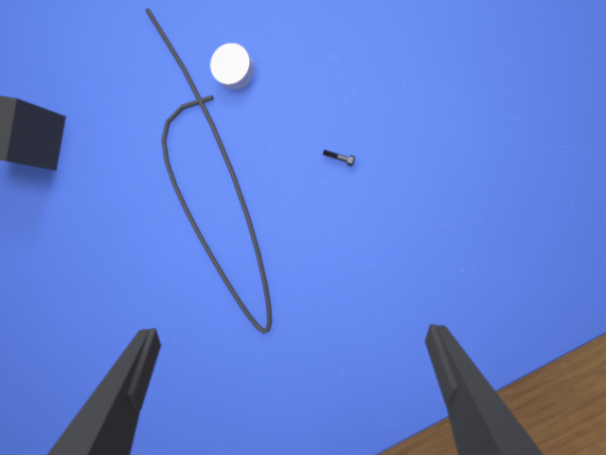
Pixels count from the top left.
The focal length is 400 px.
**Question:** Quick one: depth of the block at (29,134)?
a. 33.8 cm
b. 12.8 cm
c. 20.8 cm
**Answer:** a. 33.8 cm

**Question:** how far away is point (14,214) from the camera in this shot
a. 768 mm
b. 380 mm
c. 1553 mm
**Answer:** b. 380 mm

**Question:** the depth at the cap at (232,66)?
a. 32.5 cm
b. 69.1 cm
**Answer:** a. 32.5 cm

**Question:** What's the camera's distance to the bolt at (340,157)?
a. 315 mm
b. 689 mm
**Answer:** a. 315 mm

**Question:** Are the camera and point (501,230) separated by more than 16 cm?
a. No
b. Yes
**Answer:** b. Yes

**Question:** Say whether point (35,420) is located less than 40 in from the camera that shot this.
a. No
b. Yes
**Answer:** b. Yes

